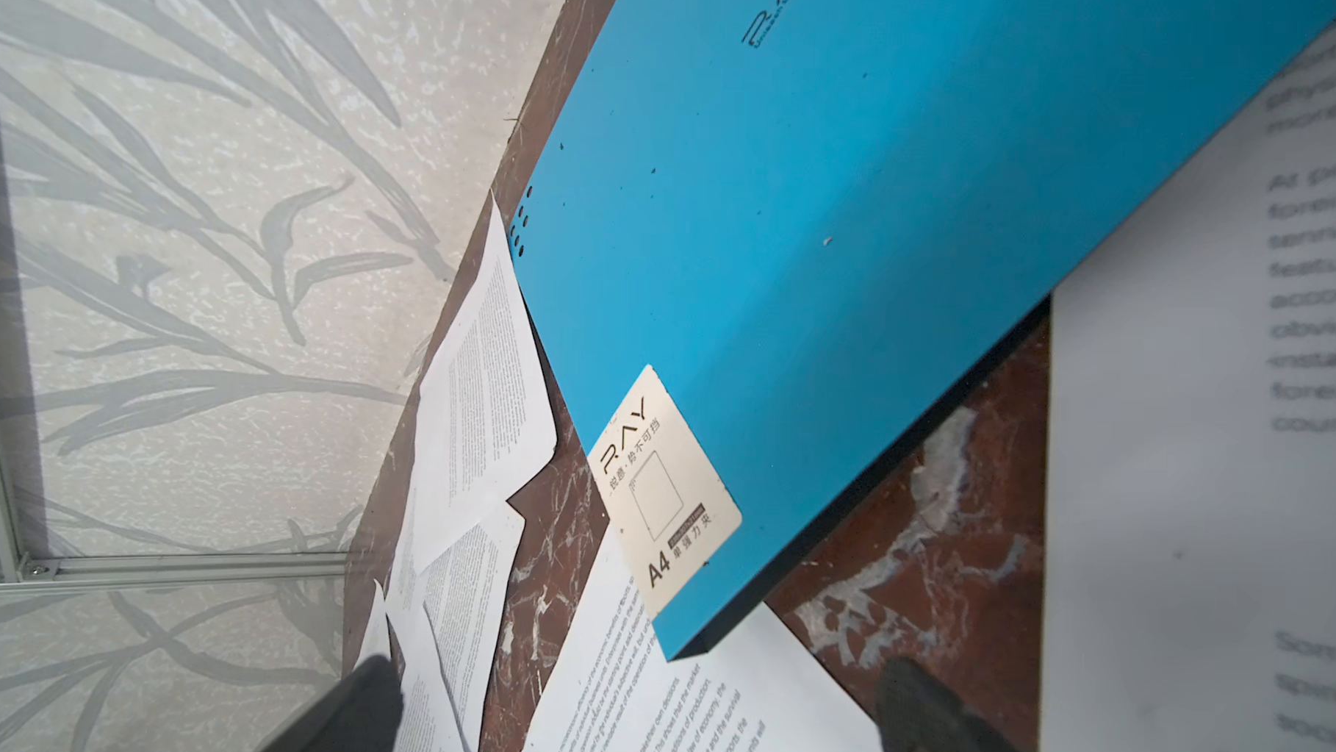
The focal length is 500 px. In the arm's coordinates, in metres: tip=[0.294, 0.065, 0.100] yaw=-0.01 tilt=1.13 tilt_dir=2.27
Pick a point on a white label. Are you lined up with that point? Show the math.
White label: pixel (672, 509)
Going straight down, the gripper lands at: (874, 633)
Error right in the picture ~ -0.060 m
Error up in the picture ~ 0.035 m
Picture right, in the arm's axes = (cos(yaw), sin(yaw)) = (cos(-0.01), sin(-0.01)) = (1.000, -0.010)
Picture up, in the arm's axes = (-sin(yaw), cos(yaw)) = (0.010, 1.000)
Move = error right * picture right + error up * picture up = -0.060 * (1.000, -0.010) + 0.035 * (0.010, 1.000) = (-0.060, 0.036) m
Target = tip + move = (0.294, 0.065) + (-0.060, 0.036) = (0.234, 0.101) m
Distance to move = sqrt((-0.060)**2 + 0.036**2) = 0.070 m
Lined up (within 0.02 m)? 0.070 >= 0.02, so no
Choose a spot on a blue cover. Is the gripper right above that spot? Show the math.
Blue cover: pixel (853, 142)
Going straight down, the gripper lands at: (874, 633)
Error right in the picture ~ 0.022 m, after correcting for the viewing angle (in raw pixels, the point is left of the landing spot)
Error up in the picture ~ 0.140 m
Picture right, in the arm's axes = (cos(yaw), sin(yaw)) = (cos(-0.01), sin(-0.01)) = (1.000, -0.010)
Picture up, in the arm's axes = (-sin(yaw), cos(yaw)) = (0.010, 1.000)
Move = error right * picture right + error up * picture up = 0.022 * (1.000, -0.010) + 0.140 * (0.010, 1.000) = (0.023, 0.140) m
Target = tip + move = (0.294, 0.065) + (0.023, 0.140) = (0.317, 0.205) m
Distance to move = sqrt(0.023**2 + 0.140**2) = 0.142 m
Lined up (within 0.02 m)? 0.142 >= 0.02, so no
